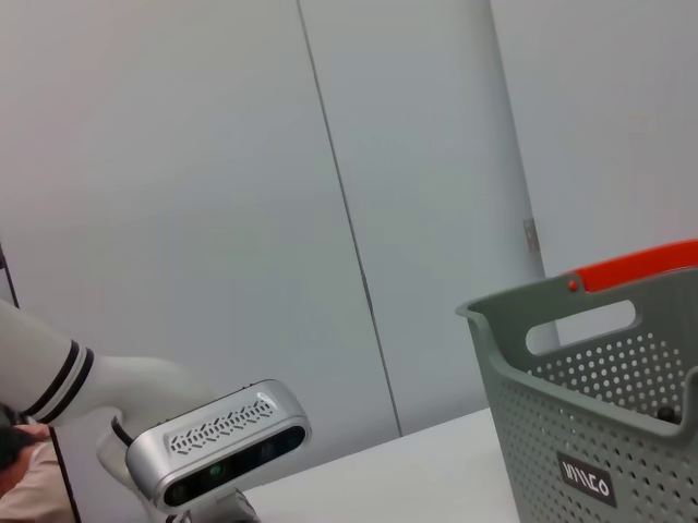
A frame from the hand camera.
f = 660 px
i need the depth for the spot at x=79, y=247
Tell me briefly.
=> Somewhere near 77.2 centimetres.
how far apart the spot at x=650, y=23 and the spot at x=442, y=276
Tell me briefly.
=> They're about 38.9 centimetres apart.
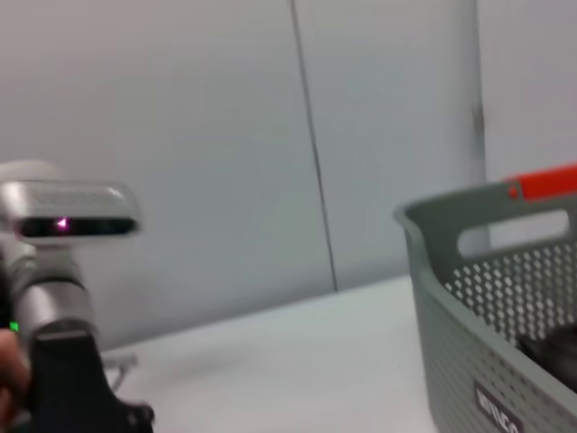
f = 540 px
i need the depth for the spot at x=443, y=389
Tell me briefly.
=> Somewhere near 42.9 centimetres.
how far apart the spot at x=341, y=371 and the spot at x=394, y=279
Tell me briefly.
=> They're about 27.4 centimetres apart.
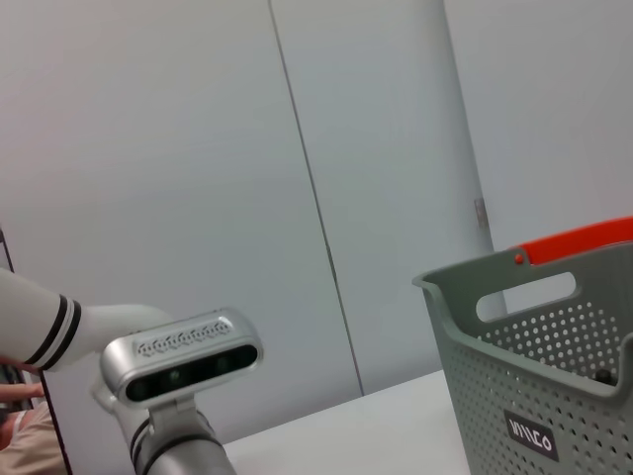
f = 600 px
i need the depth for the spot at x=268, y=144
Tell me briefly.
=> Somewhere near 83.6 centimetres.
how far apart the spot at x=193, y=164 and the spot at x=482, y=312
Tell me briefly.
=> They're about 49.1 centimetres apart.
